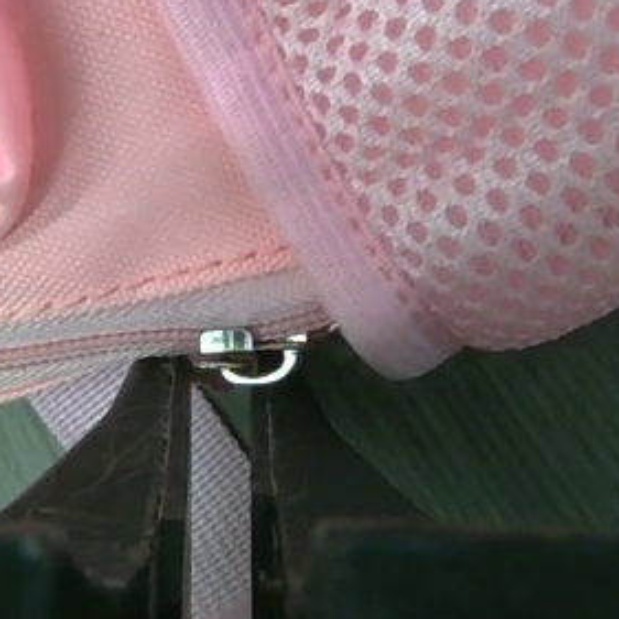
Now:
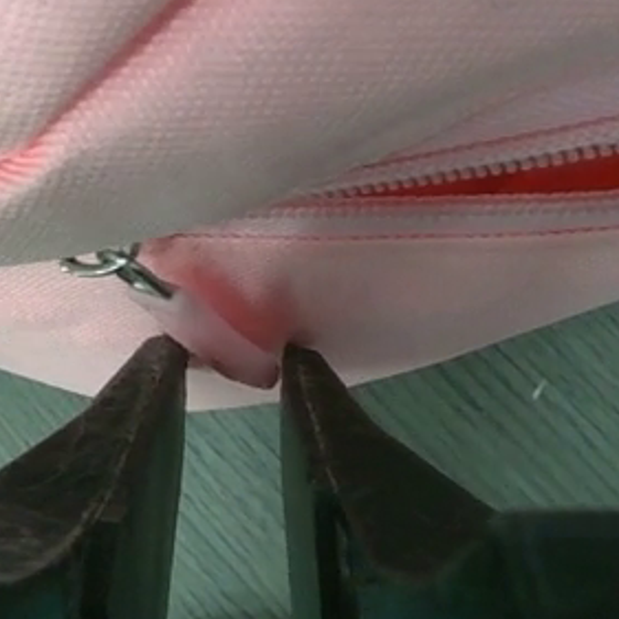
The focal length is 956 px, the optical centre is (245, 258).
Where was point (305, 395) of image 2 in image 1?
on the gripper
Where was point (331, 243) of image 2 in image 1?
out of view
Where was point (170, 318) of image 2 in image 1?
out of view
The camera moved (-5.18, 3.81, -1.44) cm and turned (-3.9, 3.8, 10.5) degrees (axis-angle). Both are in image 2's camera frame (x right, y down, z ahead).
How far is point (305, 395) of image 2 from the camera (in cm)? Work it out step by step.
Same point in image 1: it moves with the camera, so can't triangulate
Depth ≈ 11.7 cm
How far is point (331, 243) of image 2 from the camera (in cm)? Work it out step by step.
Same point in image 1: out of view, so can't triangulate
Depth ≈ 13.6 cm
